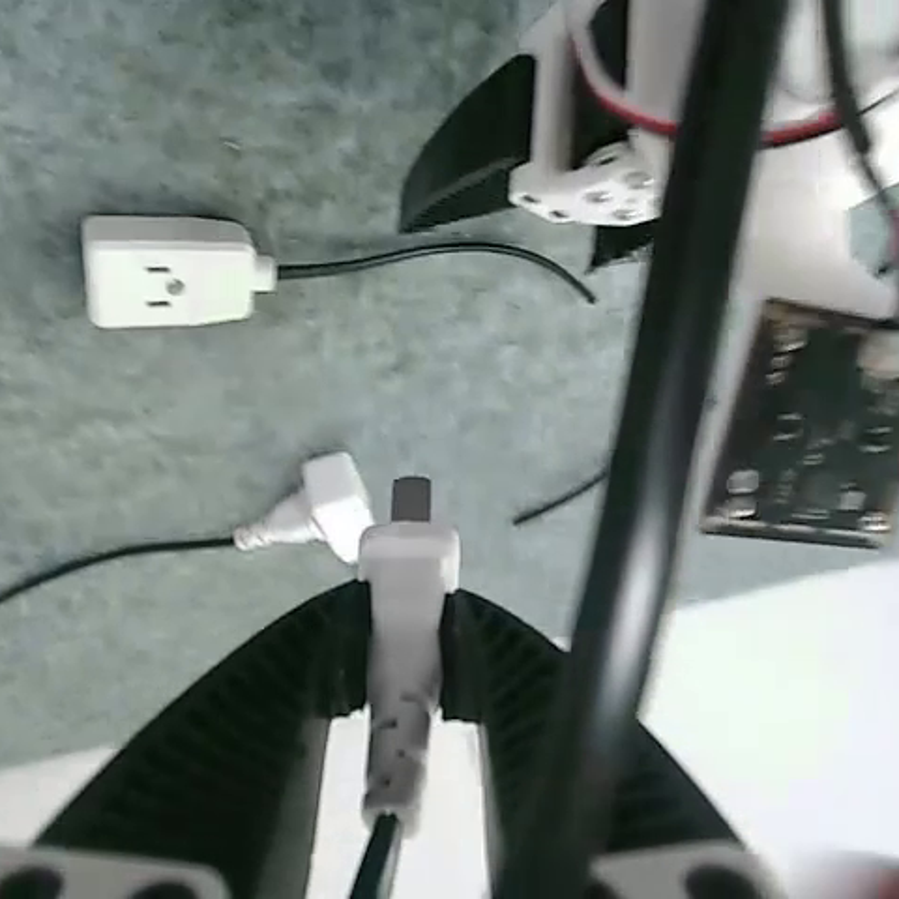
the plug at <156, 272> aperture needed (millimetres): 33
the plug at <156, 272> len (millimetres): 59
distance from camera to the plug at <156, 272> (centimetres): 25.9
